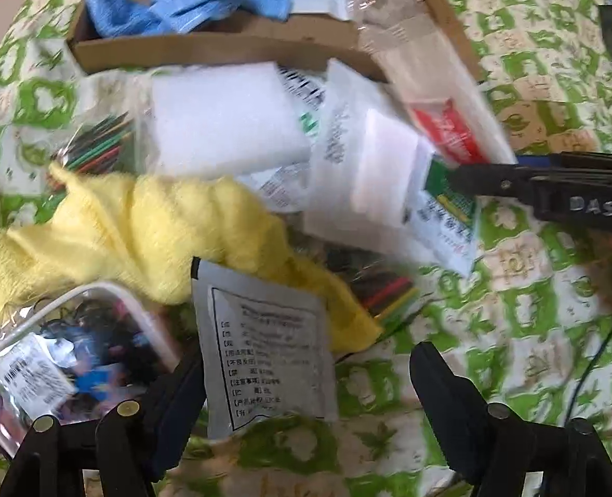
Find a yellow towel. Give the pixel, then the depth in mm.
(134, 235), 111 mm
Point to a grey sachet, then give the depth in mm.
(264, 344), 131 mm
